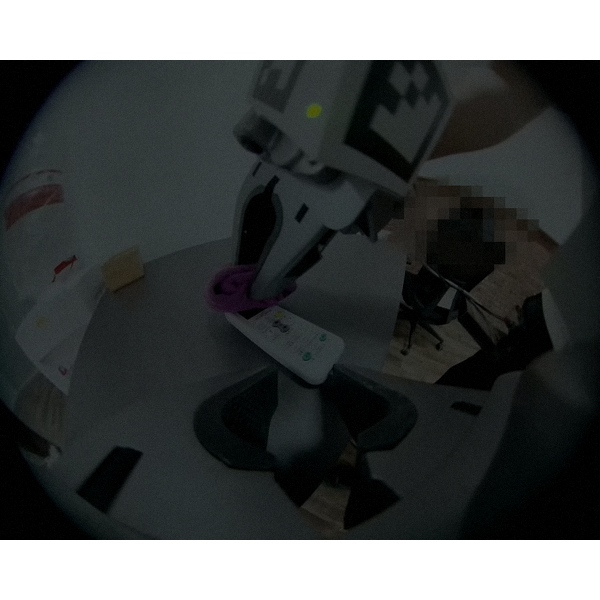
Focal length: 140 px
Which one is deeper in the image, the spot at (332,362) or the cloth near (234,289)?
The cloth near (234,289).
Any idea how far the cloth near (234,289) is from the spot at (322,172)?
118 mm.
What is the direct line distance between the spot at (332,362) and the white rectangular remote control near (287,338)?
44 mm.
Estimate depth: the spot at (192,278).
262 mm.
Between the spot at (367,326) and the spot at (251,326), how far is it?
130 mm.
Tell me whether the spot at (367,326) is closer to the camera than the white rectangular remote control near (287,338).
No.
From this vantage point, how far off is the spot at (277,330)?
126 mm.
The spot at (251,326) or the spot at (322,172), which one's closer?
The spot at (322,172).
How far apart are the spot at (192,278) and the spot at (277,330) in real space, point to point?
265 mm.
